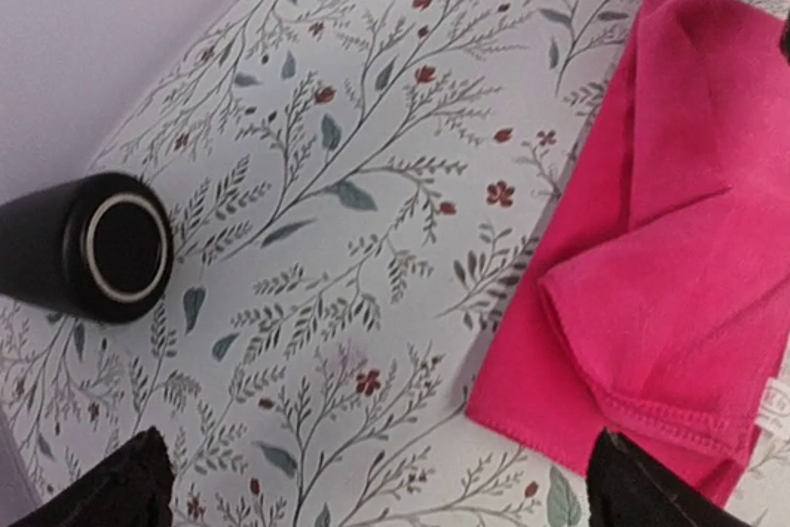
1. Suppose the small white sewn-in tag near [783, 403] leans over sideways onto the black cylinder near [82, 247]. Which side of the small white sewn-in tag near [783, 403] should be propped, left or right, camera's view?
left
2. If the black cylinder near [82, 247] tows the small white sewn-in tag near [783, 403] behind it, which way is the pair heading in the image, right or left?
left
3. If a lamp at the camera lit two equally pale objects, which would get less light, the black cylinder near [82, 247] or the small white sewn-in tag near [783, 403]?
the black cylinder
